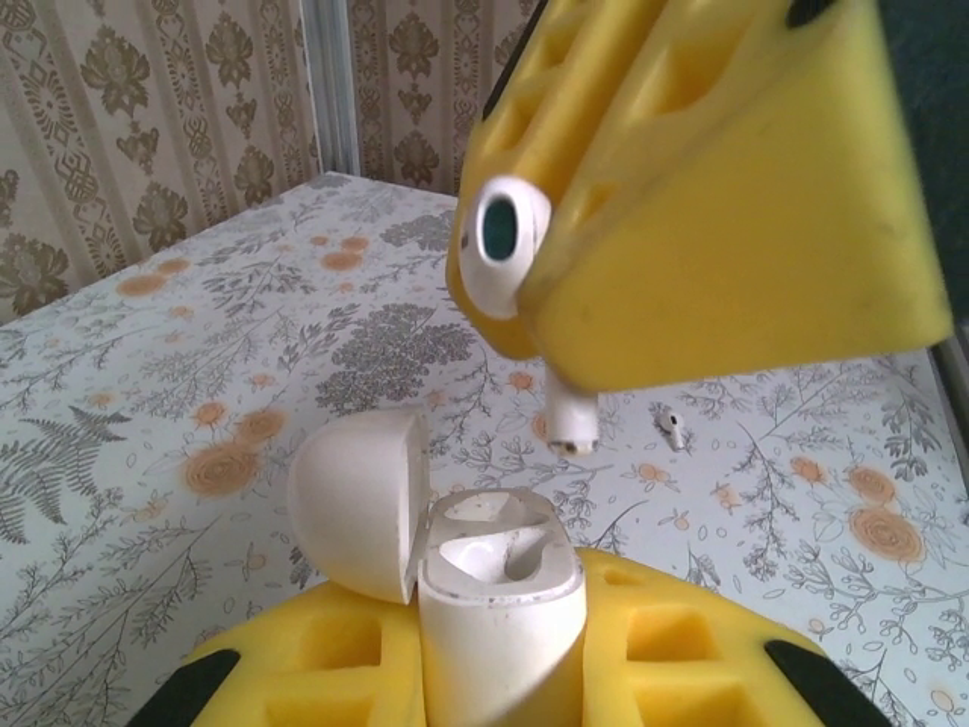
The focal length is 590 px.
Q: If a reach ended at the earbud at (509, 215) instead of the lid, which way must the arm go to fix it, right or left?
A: left
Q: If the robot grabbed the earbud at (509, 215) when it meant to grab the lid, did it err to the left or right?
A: right
